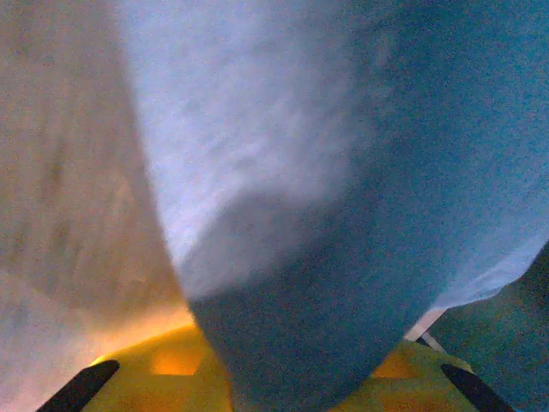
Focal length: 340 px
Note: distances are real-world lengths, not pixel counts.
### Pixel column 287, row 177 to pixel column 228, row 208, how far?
Estimated: 1.2 centimetres.

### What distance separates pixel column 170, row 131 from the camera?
Its depth is about 4.7 centimetres.

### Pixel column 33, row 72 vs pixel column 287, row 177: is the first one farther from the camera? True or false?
false

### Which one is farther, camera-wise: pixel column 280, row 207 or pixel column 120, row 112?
That's pixel column 280, row 207.

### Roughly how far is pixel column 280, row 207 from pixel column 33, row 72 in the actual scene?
I'd say 4.2 centimetres.

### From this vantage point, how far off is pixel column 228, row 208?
Approximately 6.0 centimetres.

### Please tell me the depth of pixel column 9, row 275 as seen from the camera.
I'd say 4.7 centimetres.

